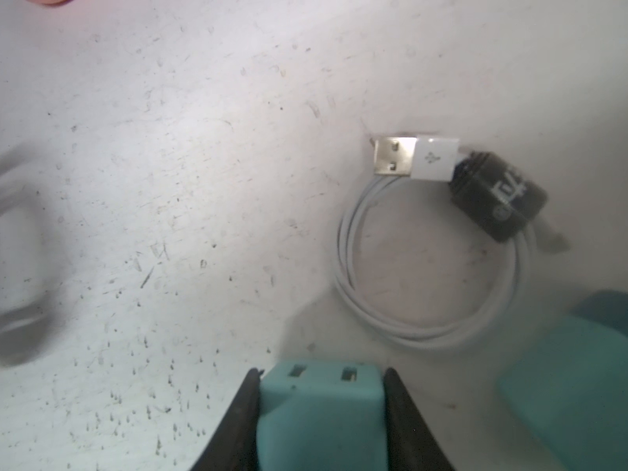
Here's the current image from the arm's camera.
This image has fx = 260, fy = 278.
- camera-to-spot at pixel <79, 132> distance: 15 cm
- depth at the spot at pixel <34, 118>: 16 cm
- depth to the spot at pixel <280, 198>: 12 cm
